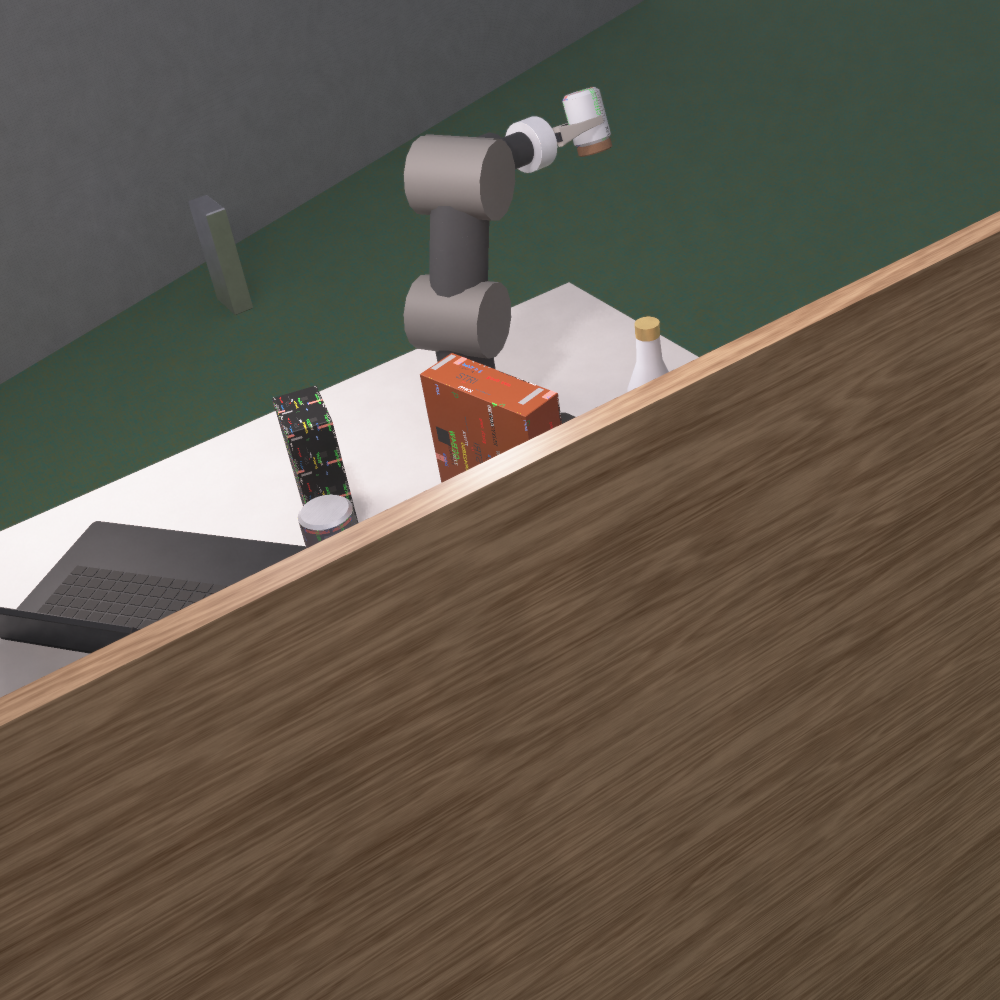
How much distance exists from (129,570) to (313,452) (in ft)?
0.973

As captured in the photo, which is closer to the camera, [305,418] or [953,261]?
[953,261]

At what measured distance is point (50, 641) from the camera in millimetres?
1516

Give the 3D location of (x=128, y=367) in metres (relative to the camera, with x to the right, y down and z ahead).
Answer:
(-1.149, -0.410, 3.945)

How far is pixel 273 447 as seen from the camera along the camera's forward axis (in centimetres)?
185.2

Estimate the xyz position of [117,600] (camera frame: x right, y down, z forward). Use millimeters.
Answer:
(-480, 126, 1599)

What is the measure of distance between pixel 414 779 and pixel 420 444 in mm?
1036

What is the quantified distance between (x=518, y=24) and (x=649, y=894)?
197.45 inches

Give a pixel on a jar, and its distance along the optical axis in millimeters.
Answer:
(585, 111), 1997 millimeters

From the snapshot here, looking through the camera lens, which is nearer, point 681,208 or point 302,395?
point 302,395

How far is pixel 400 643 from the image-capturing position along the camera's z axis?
0.743m

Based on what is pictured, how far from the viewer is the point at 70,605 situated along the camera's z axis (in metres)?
1.604

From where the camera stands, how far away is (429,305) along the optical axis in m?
1.715

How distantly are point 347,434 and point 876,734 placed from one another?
969mm

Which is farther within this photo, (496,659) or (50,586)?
(50,586)

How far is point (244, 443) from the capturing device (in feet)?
6.137

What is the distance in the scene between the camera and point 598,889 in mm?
984

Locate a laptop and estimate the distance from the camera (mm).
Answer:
[130, 583], 1625 mm

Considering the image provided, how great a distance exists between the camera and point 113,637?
1346 mm
